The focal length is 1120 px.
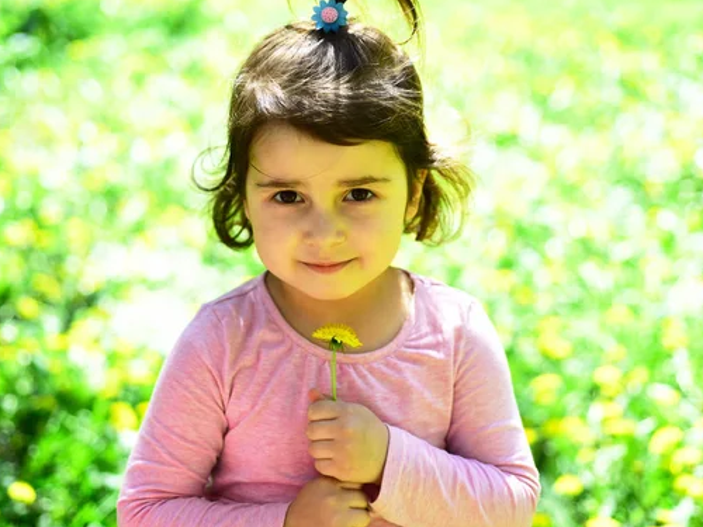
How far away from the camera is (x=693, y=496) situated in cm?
238

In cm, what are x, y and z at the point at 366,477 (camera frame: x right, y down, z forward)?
(2, 32, 170)

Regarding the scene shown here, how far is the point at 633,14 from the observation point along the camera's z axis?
5.98m

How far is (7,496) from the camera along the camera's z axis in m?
2.43

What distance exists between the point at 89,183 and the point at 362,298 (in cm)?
230

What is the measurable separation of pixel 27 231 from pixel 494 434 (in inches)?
82.4

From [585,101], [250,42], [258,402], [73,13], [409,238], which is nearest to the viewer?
[258,402]

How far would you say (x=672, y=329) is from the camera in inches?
117

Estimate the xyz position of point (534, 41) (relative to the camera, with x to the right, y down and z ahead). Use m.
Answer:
(0.91, -1.10, 5.53)

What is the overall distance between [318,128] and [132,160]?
2682 mm

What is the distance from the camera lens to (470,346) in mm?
1863

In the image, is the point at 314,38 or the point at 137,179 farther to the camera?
the point at 137,179

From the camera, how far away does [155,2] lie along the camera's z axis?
19.8ft

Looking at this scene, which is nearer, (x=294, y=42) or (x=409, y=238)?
(x=294, y=42)

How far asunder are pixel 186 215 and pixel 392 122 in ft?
7.30

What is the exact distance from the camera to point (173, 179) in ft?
13.5

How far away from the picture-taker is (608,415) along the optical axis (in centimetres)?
265

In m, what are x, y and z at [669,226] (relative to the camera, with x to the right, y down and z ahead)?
(1.05, -0.12, 3.67)

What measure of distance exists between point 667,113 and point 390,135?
3.07 metres

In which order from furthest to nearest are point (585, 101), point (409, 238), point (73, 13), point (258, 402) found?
point (73, 13) → point (585, 101) → point (409, 238) → point (258, 402)

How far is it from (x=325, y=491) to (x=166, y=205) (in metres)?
2.39

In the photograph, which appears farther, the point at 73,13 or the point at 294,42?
the point at 73,13

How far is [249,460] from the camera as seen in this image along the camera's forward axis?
179cm
